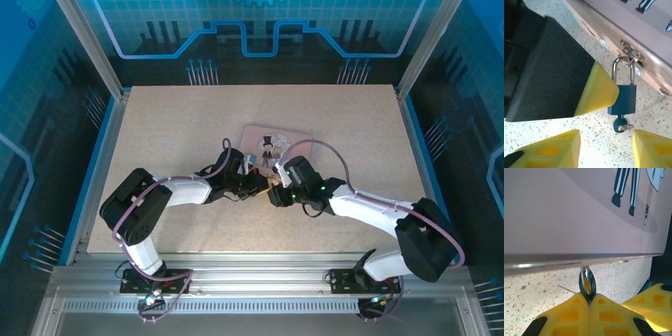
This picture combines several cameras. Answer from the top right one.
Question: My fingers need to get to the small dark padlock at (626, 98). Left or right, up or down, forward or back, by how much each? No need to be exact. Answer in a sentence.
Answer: It needs 2 centimeters right, 1 centimeter up and 3 centimeters forward.

